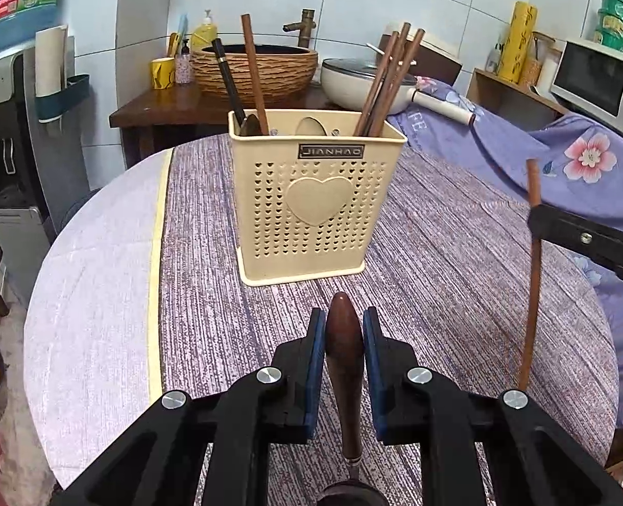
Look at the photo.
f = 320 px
### Nearer to camera: the point at [378, 456], or the point at [166, 329]?
a. the point at [166, 329]
b. the point at [378, 456]
b.

### How far would I have to move to get from the point at [166, 329] to the point at [377, 20] in a straight line?
a. 47.9 inches
b. 31.5 inches
a.

### which of the point at [377, 20] and the point at [556, 191] does the camera see from farther away
a. the point at [377, 20]
b. the point at [556, 191]
a.

### How far into the scene is the point at [308, 41], counting from the camera?
a. 36.3 inches
b. 65.6 inches
a.

